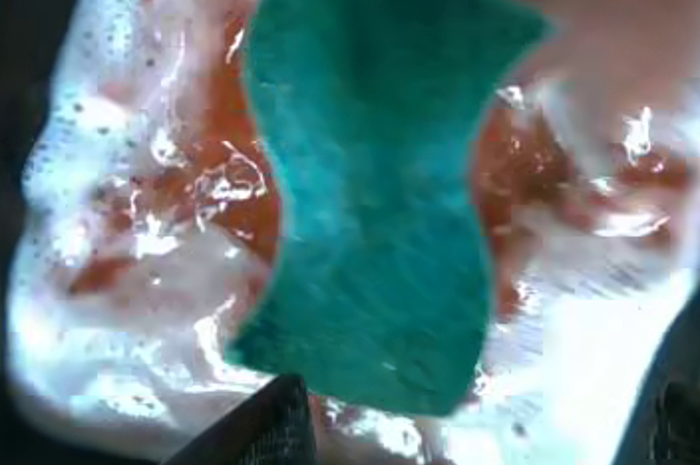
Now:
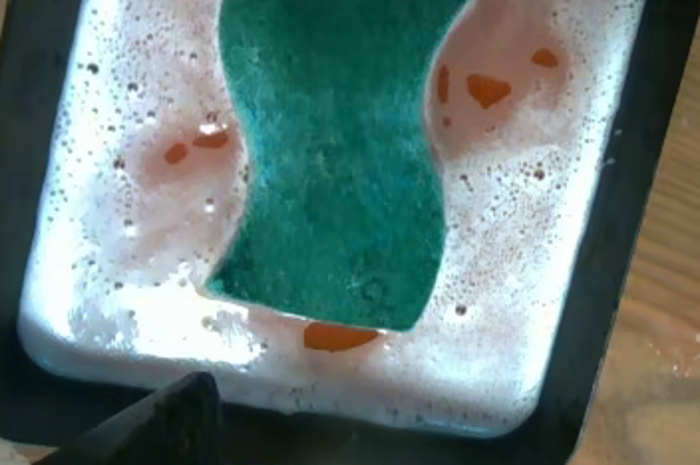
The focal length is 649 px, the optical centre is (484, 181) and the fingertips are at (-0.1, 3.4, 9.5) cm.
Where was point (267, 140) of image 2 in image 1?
[298, 189]
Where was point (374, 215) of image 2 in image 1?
[416, 288]
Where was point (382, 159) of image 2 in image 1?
[426, 221]
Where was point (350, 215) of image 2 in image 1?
[389, 289]
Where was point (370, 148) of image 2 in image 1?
[413, 209]
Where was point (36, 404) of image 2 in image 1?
out of view
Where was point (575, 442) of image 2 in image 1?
out of view
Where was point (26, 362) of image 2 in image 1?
[19, 421]
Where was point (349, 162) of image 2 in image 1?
[389, 227]
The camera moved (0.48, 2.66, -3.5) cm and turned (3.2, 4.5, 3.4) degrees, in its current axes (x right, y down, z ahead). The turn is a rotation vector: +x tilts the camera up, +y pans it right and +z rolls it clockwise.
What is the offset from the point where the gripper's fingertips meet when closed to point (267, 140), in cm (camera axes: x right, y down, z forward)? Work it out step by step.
Same point in image 1: (298, 189)
Lens distortion: small
Without the rotation = (298, 189) rotated by (-3.2, -4.5, -3.4) degrees = (243, 239)
Parallax in y = 239 - 140 = 99 px
Pixels from centre = 239 - 181 = 58 px
Depth = (focal length * move down - pixels from centre * move ahead) / parallax = (649 * 2.66 - 58 * (-3.5)) / 99 = (1726.34 - (-203)) / 99 = 1929.34 / 99 = 19.5 cm
Right of the camera = (x - centre x) * depth / focal length = (267 - 484) * 19.5 / 649 = -6.5 cm
Down from the camera = (y - centre y) * depth / focal length = (140 - 181) * 19.5 / 649 = -1.2 cm
Offset = (right, down, depth) - fingertips = (-6.5, -1.2, 19.5) - (-0.1, 3.4, 9.5) = (-6.4, -4.6, 10.0) cm
Would closing now pinch that exact spot? no
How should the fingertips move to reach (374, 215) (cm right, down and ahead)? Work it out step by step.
Same point in image 1: (416, 288)
Lens distortion: small
Without the rotation = (416, 288) rotated by (-3.2, -4.5, -3.4) degrees = (371, 333)
Parallax in y = 333 - 215 = 118 px
Pixels from centre = 333 - 181 = 152 px
Depth = (focal length * move down - pixels from centre * move ahead) / parallax = (649 * 2.66 - 152 * (-3.5)) / 118 = (1726.34 - (-532)) / 118 = 2258.34 / 118 = 19.1 cm
Right of the camera = (x - centre x) * depth / focal length = (374 - 484) * 19.1 / 649 = -3.2 cm
Down from the camera = (y - centre y) * depth / focal length = (215 - 181) * 19.1 / 649 = 1.0 cm
Offset = (right, down, depth) - fingertips = (-3.2, 1.0, 19.1) - (-0.1, 3.4, 9.5) = (-3.1, -2.4, 9.6) cm
Would closing now pinch that exact spot? no
